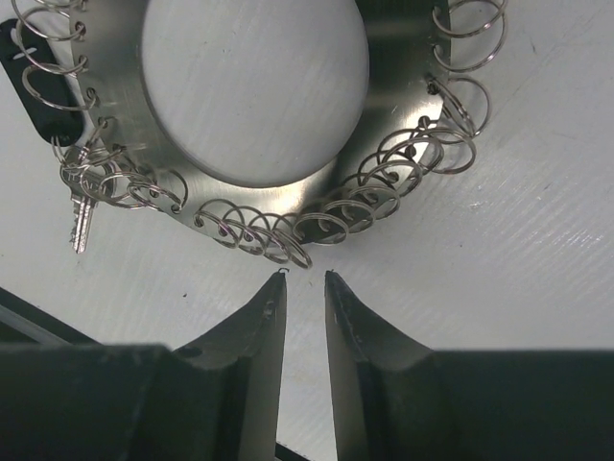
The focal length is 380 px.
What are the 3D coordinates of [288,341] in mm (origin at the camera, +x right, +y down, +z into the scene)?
(-10, 52, 184)

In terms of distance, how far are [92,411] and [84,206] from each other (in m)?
0.164

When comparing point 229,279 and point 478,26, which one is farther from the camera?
point 229,279

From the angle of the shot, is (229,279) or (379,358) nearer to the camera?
(379,358)

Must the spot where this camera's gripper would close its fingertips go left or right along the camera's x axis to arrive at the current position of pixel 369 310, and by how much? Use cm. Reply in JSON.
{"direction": "right", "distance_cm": 1.8}

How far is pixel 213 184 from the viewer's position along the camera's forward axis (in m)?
0.154

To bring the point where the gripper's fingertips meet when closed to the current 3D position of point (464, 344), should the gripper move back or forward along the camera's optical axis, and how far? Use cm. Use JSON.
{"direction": "forward", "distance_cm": 2.0}

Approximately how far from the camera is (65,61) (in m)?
0.143

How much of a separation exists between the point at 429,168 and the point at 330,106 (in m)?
0.043

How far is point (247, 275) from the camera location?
171mm

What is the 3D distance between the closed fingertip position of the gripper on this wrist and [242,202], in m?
0.041

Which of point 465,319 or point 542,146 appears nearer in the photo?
point 542,146

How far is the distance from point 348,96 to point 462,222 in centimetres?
6.6

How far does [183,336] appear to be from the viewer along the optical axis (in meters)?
0.193

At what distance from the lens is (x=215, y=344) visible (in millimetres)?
78

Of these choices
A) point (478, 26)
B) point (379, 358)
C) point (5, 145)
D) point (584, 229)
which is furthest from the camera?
point (5, 145)

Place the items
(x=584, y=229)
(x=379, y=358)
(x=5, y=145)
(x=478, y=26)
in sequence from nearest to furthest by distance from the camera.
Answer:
(x=379, y=358) → (x=478, y=26) → (x=584, y=229) → (x=5, y=145)

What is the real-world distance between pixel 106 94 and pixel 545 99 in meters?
0.160

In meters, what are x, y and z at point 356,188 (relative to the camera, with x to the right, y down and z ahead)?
(0.019, -0.018, 0.145)

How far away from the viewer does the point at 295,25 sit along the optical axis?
127 mm

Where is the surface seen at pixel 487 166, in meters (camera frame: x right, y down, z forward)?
(0.066, -0.025, 0.137)

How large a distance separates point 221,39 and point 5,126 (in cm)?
10.4

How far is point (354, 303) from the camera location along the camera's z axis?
106 mm

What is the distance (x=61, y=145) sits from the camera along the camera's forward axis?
156mm

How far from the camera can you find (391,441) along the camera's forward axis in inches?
1.84

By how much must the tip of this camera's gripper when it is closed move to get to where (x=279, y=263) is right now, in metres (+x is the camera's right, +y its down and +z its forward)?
(-0.011, -0.005, 0.017)

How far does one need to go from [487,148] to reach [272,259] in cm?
9.6
